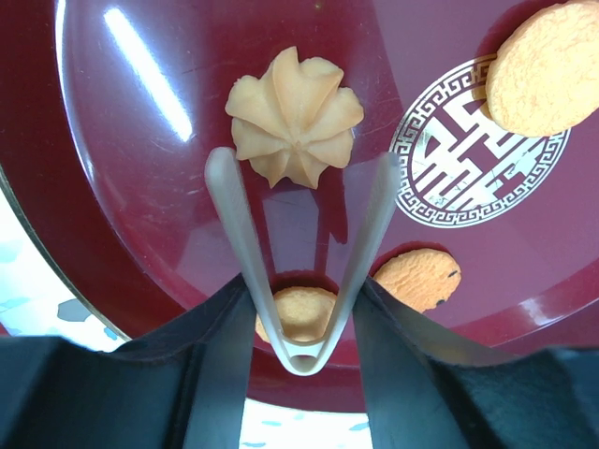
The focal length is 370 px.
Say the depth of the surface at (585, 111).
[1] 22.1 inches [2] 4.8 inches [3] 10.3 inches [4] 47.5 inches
[2] 4.8 inches
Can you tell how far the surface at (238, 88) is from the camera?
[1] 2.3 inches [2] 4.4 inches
[2] 4.4 inches
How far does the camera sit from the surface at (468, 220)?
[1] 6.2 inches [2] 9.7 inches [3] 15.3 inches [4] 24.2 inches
[1] 6.2 inches
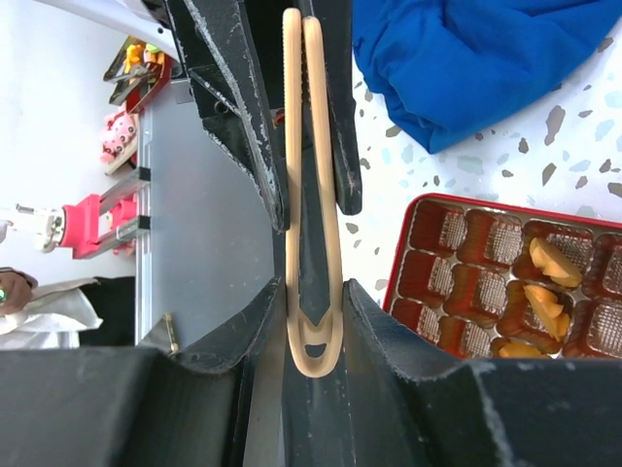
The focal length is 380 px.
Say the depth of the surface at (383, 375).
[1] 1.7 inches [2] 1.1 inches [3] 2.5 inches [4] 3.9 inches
[3] 2.5 inches
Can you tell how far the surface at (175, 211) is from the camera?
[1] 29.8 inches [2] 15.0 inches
[1] 29.8 inches
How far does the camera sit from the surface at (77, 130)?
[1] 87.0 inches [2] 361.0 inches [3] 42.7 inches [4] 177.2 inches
[1] 87.0 inches
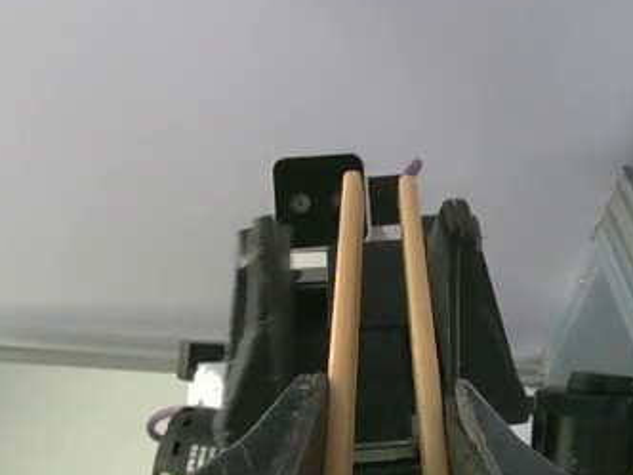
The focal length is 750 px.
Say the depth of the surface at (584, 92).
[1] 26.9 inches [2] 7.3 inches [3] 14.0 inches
[1] 26.9 inches
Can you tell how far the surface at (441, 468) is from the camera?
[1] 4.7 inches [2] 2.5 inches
[1] 4.7 inches
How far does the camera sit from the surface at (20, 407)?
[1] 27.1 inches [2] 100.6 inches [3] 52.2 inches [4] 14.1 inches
[2] 100.6 inches
